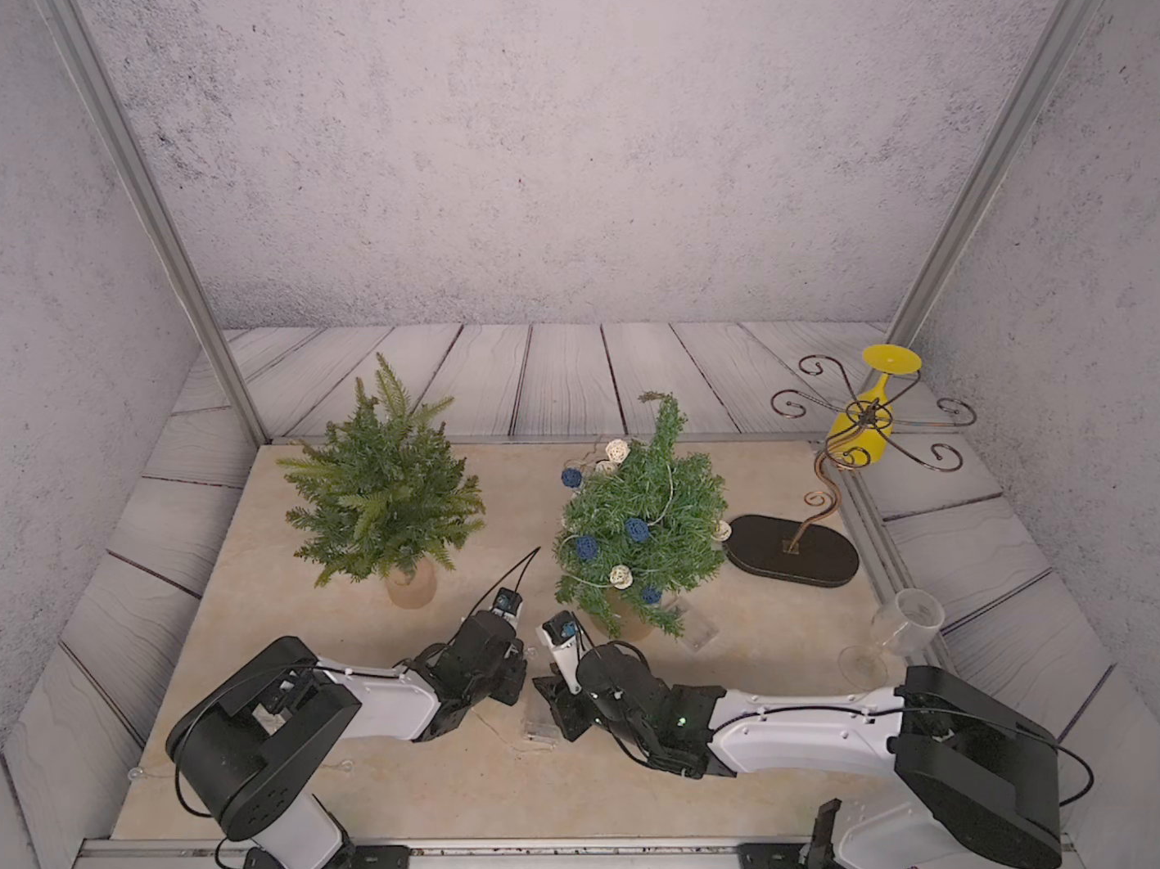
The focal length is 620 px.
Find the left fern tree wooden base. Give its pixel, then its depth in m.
(411, 581), 0.974 m
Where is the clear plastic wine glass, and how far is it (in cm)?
(916, 614), 78.1 cm
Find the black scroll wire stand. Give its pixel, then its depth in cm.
(868, 425), 82.3 cm
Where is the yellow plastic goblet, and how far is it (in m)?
(860, 433), 0.840 m
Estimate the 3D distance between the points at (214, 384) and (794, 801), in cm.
113.5
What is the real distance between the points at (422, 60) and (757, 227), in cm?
53.6
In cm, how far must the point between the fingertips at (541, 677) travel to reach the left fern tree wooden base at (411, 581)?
26.6
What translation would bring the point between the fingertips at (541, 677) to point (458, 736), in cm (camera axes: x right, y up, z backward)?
-11.5, -9.4, -3.2
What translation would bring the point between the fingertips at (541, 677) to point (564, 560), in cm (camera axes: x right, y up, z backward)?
3.1, 15.8, 0.4
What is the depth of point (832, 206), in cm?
92.6
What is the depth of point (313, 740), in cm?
45.9
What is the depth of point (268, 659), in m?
0.51
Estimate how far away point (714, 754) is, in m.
0.59
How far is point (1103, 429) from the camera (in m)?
0.72
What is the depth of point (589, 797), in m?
0.81
